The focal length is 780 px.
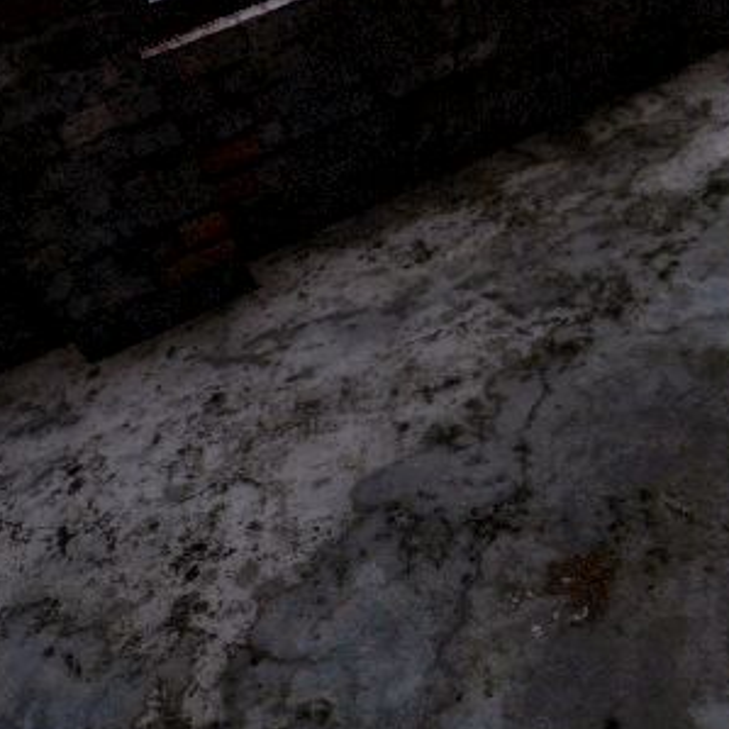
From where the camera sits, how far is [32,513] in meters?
2.27

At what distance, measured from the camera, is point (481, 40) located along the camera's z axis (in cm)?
288

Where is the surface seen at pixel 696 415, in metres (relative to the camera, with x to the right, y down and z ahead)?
(0.79, 0.12, 1.76)

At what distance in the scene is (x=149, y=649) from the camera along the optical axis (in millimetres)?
1756

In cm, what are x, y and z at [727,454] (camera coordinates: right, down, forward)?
(82, 20, 164)

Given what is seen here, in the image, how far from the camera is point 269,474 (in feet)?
6.83

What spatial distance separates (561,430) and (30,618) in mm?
1358

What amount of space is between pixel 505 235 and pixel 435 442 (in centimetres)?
95

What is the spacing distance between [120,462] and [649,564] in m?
1.51

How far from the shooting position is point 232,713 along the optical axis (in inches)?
61.2

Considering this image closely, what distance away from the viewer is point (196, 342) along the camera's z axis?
8.84 feet

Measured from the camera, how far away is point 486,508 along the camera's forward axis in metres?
1.75

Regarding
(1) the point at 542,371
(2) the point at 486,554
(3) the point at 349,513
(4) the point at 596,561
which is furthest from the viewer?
(1) the point at 542,371

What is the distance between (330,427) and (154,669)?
75cm

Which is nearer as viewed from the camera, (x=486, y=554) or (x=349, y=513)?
(x=486, y=554)

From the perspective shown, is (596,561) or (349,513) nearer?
(596,561)

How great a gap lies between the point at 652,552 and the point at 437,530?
488mm

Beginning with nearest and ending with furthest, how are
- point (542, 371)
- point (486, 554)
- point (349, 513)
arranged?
point (486, 554) < point (349, 513) < point (542, 371)

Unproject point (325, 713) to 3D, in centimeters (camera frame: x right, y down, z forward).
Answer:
(-8, 69, 148)

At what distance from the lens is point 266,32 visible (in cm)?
267

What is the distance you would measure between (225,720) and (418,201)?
1999 mm

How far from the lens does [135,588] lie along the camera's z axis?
1917mm

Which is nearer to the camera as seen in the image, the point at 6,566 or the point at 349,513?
the point at 349,513
